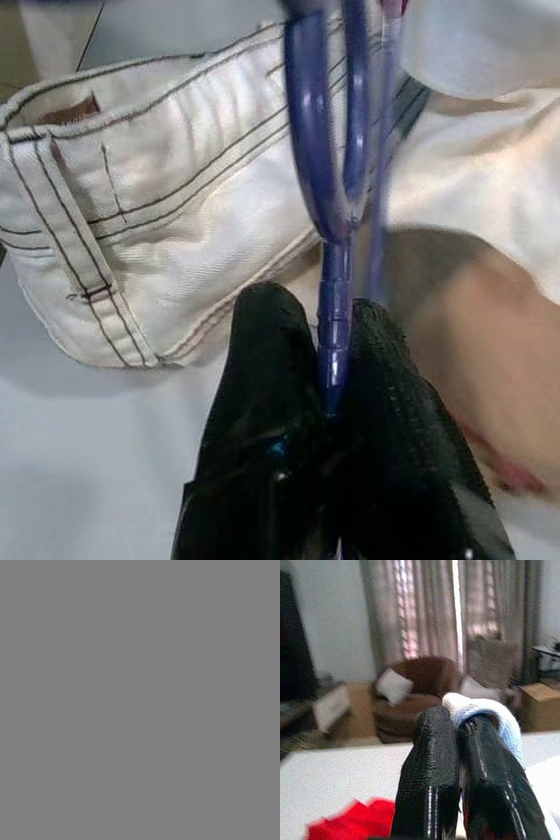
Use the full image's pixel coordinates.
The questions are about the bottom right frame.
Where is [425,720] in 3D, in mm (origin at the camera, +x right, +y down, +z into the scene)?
(2, 7, 82)

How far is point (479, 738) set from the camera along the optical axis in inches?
2.77

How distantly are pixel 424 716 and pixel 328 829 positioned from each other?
381 millimetres

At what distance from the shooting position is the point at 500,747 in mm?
66

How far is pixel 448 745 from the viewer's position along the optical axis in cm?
6.8

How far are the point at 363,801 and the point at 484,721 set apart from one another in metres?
0.46

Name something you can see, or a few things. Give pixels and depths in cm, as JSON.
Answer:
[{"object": "white garment", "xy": [511, 729], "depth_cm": 8.2}]

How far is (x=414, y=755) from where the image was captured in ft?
0.22

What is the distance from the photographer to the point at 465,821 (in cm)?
6.5

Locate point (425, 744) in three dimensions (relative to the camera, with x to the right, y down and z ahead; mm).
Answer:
(2, 13, 68)

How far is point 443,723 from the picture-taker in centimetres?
7.9

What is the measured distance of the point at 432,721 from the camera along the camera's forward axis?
0.260 feet

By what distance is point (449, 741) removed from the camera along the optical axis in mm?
70
